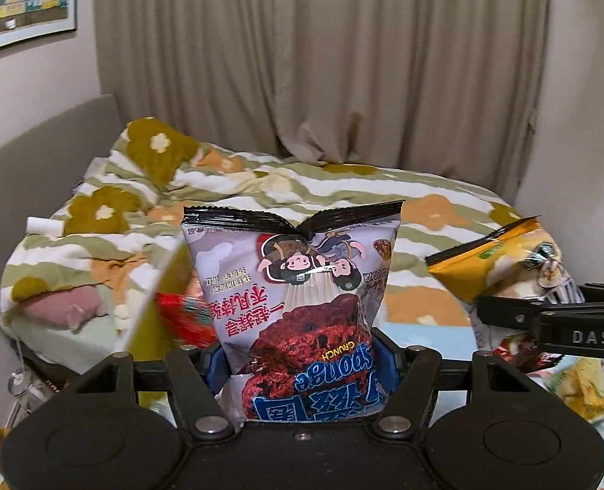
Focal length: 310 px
distance from camera to the surface at [346, 238] in mm?
127
is the camera less than 1000mm away from the surface at [99, 354]
Reply YES or NO.
YES
Looking at this photo, what's the depth of the surface at [212, 85] in mm?
1270
How far is the surface at [107, 285] from me, looking through this camera in mm?
683
Which one is more in the foreground, the surface at [99, 325] or the surface at [177, 307]?
surface at [177, 307]
Compute the depth of the surface at [232, 158] in camera coordinates. Measure in mm.
1276
How far off is the surface at [99, 354] from the surface at [177, 307] in mm?
538
